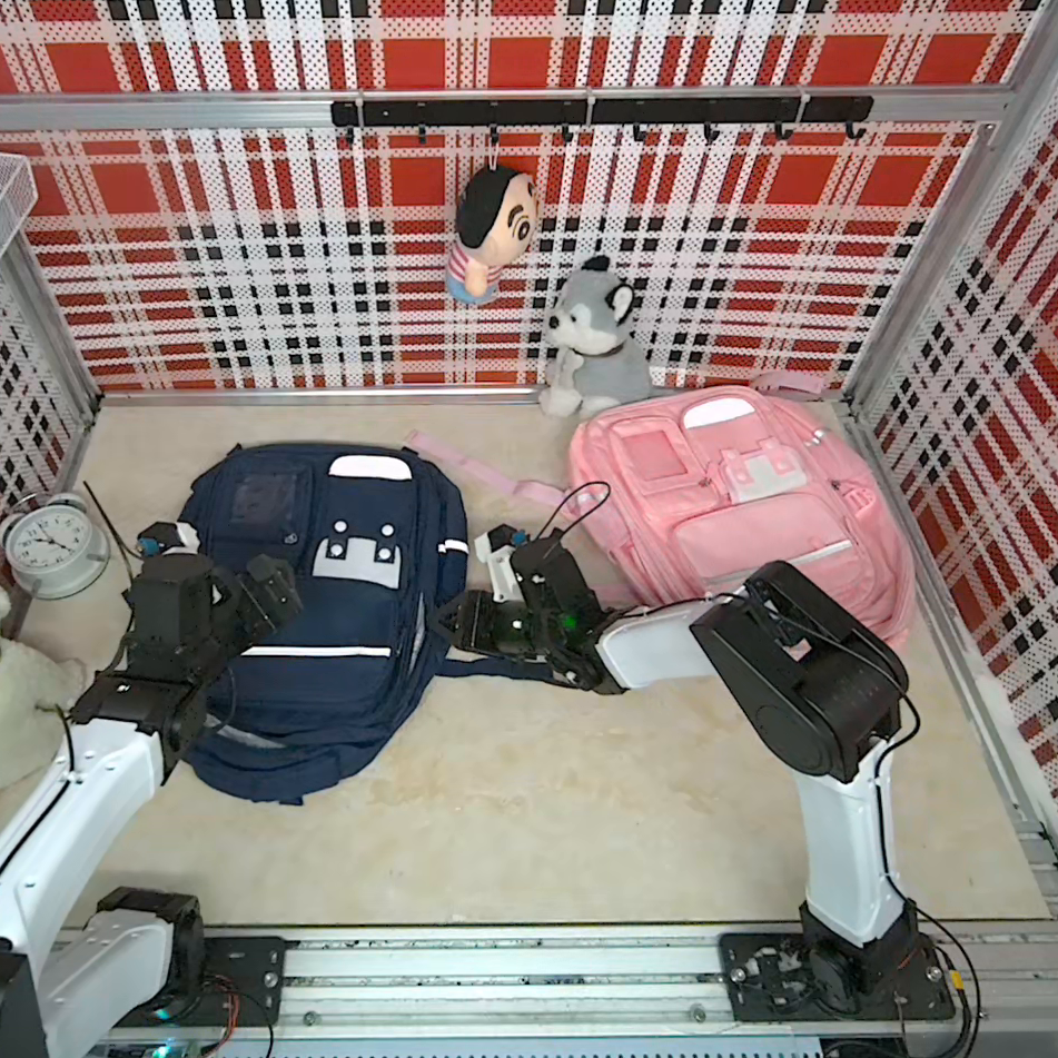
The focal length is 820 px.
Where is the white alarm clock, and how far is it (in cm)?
(57, 546), 101.9 cm
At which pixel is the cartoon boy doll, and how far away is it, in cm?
(497, 207), 91.9 cm
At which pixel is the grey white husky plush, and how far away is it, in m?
(594, 367), 1.128 m
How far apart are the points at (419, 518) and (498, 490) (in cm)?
13.8
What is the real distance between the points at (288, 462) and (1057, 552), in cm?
90.2
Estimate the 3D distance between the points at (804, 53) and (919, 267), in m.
0.36
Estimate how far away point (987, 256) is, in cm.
99.7
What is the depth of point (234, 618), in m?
0.76
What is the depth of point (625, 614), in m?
0.77
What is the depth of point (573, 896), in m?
0.80
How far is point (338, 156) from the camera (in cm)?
98.6
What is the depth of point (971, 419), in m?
1.03
